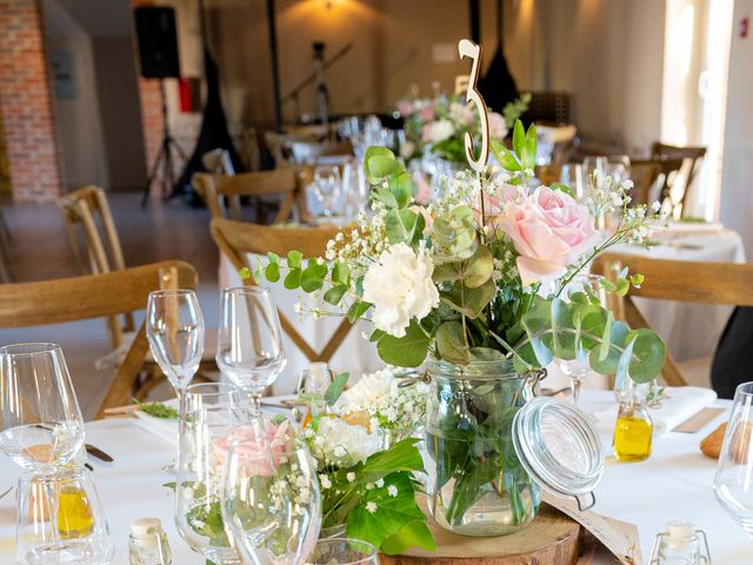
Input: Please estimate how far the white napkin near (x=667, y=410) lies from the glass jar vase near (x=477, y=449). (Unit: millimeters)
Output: around 545 mm
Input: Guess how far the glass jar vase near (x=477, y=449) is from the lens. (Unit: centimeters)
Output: around 153 cm
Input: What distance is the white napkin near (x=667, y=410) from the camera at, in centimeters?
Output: around 198 cm
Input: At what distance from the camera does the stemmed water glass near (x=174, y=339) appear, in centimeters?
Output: around 195 cm
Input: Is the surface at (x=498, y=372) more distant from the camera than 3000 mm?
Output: no
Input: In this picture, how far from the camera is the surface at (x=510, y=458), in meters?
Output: around 1.53 m
